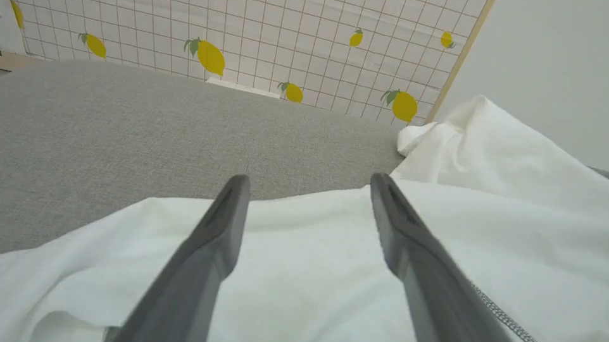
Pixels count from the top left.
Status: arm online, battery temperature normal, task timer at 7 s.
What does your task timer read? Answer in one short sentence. The task timer reads 7 s.
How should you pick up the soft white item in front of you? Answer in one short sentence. Pinch a raised fold of the fabric gently and lift it slowly so it doesn't snag.
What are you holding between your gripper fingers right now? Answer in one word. Nothing
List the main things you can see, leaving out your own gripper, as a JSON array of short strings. ["white cloth", "grey surface", "lemon-patterned grid panel"]
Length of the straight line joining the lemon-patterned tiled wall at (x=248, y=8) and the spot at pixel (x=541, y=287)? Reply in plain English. My estimate is 83.5 centimeters.
